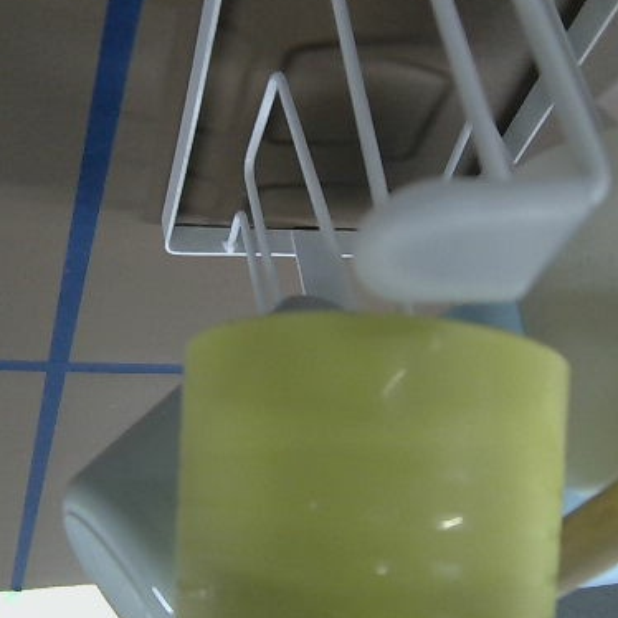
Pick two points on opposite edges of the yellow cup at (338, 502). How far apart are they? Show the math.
True size ~ 5.7 cm
Edge pixels: (179, 497), (558, 511)
Size in the image = sqrt((558 - 179)**2 + (511 - 497)**2) = 379 px
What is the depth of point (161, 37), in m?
0.24
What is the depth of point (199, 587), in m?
0.11
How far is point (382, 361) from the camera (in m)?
0.10
